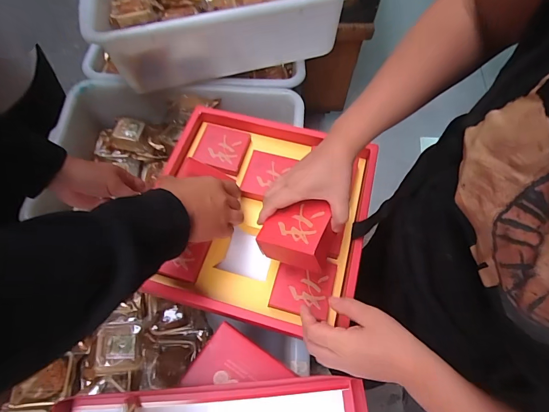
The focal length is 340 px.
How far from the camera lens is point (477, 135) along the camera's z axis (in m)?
0.250

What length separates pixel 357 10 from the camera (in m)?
1.045

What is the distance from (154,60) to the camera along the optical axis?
638 mm

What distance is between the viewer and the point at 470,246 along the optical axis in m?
0.274

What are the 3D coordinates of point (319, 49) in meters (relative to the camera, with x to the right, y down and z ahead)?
(0.095, -0.329, 0.719)

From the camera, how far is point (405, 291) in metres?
0.400

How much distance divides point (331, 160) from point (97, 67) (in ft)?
2.186

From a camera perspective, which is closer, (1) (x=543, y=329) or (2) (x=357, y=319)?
(1) (x=543, y=329)

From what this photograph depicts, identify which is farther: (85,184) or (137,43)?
(137,43)

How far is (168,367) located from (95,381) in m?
0.121

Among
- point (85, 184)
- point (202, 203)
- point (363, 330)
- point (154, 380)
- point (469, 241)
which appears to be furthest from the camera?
point (154, 380)

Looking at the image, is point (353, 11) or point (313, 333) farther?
point (353, 11)

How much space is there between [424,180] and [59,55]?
2.142 metres

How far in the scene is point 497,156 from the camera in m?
0.234

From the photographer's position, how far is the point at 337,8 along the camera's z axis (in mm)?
638

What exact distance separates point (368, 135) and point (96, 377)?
1.875ft

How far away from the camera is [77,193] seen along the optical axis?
504 mm

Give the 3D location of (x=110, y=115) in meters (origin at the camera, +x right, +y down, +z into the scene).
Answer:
(-0.380, -0.210, 0.793)

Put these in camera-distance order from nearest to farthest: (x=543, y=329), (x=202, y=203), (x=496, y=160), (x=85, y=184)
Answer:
1. (x=543, y=329)
2. (x=496, y=160)
3. (x=202, y=203)
4. (x=85, y=184)

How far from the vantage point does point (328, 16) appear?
65.1cm

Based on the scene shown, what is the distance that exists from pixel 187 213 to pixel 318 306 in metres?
0.231

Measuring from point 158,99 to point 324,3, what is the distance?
15.75 inches

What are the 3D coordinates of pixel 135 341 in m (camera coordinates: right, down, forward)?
(-0.235, 0.230, 0.580)
